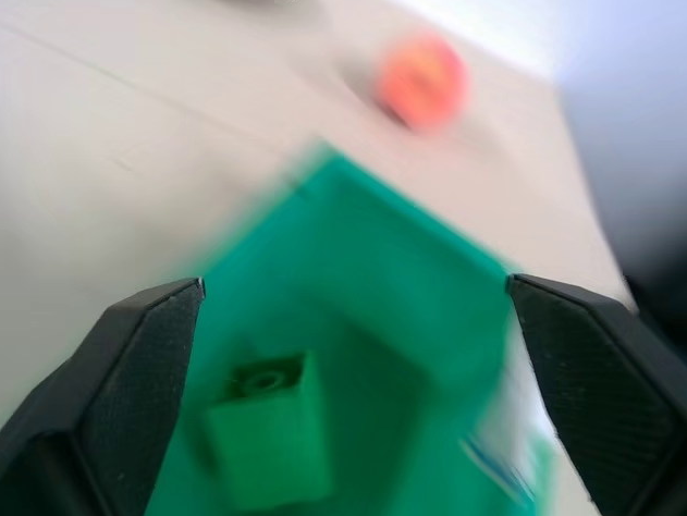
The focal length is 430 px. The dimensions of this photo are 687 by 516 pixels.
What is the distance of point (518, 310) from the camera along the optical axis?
9.9 centimetres

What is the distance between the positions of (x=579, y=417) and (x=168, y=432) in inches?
2.91

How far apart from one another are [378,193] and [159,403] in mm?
126

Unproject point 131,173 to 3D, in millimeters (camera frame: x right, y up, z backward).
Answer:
(-117, 47, -236)

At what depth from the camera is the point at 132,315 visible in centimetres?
7.2

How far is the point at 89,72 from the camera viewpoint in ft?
0.91

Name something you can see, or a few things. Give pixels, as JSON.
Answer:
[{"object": "small studded plastic block", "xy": [269, 433]}]

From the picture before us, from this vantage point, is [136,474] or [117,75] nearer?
[136,474]

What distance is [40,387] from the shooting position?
0.06 m

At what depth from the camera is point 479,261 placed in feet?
0.59

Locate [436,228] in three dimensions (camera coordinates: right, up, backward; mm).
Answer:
(39, 13, -183)

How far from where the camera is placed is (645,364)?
0.201ft

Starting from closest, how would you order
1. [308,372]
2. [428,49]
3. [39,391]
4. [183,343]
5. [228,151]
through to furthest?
[39,391] < [183,343] < [308,372] < [228,151] < [428,49]

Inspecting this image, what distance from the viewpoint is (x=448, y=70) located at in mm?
338

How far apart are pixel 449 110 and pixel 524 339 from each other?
30.9 centimetres

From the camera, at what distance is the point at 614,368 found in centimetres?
6.5

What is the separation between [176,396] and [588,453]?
7.5cm

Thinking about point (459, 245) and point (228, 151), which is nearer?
point (459, 245)
